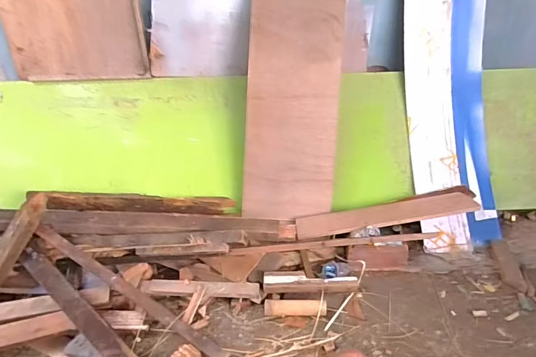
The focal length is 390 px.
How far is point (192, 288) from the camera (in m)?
1.242
